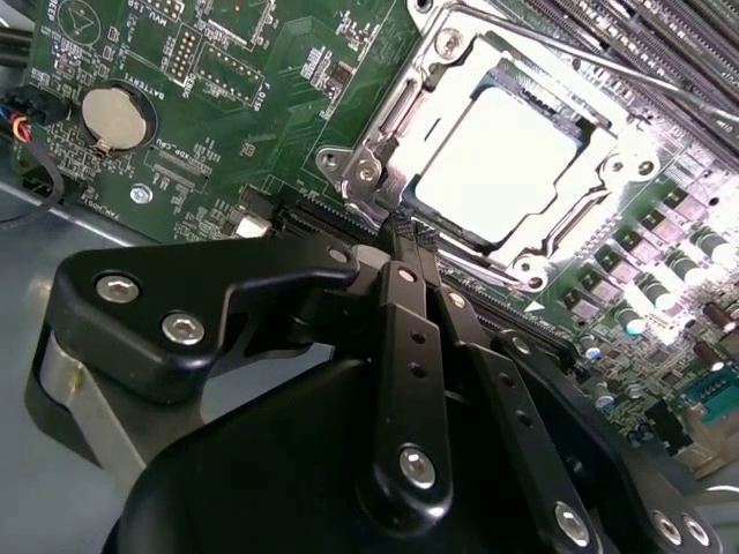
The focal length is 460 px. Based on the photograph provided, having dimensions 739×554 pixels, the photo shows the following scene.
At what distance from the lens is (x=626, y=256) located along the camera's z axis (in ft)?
0.572

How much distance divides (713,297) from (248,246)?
0.621 ft

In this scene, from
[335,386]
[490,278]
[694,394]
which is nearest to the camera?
[335,386]

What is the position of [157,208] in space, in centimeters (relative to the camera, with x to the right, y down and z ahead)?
(-7.7, -2.4, 16.8)

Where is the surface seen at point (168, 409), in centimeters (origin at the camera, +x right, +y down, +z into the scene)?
(-3.1, 2.1, 7.0)

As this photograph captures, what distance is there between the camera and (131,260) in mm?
79

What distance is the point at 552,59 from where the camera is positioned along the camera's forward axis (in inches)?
5.42

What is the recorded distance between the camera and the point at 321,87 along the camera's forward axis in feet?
0.475

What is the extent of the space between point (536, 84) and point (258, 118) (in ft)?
0.292

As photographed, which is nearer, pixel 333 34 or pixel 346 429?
pixel 346 429

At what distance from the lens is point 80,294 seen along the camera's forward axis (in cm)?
6.8

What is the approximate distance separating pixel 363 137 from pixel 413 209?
3.1 centimetres

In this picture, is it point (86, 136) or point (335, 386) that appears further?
point (86, 136)

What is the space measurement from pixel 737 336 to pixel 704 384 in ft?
0.094

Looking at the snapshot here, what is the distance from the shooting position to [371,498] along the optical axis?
0.197 feet

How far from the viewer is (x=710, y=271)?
0.179m

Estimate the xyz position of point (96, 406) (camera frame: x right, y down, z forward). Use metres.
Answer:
(-0.041, 0.020, 0.069)

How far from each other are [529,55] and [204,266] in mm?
114

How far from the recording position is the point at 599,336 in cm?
19.8

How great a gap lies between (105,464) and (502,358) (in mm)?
77

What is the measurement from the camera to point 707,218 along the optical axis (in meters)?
0.166

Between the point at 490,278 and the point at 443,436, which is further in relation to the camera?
the point at 490,278

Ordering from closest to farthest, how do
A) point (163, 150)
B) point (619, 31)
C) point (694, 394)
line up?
1. point (619, 31)
2. point (163, 150)
3. point (694, 394)
